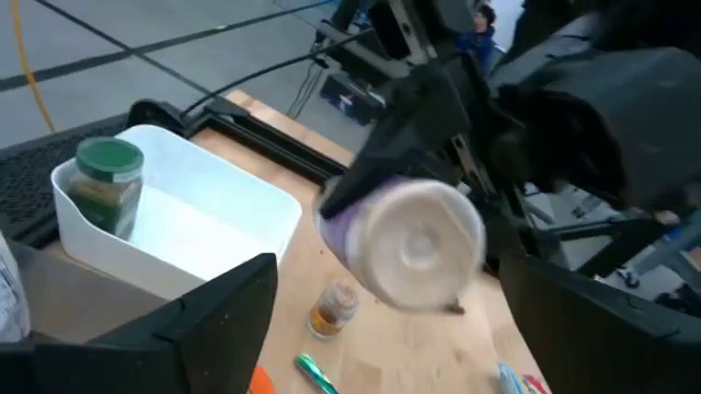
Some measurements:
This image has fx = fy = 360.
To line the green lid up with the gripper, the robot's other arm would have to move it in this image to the right.
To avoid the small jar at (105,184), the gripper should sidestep right.
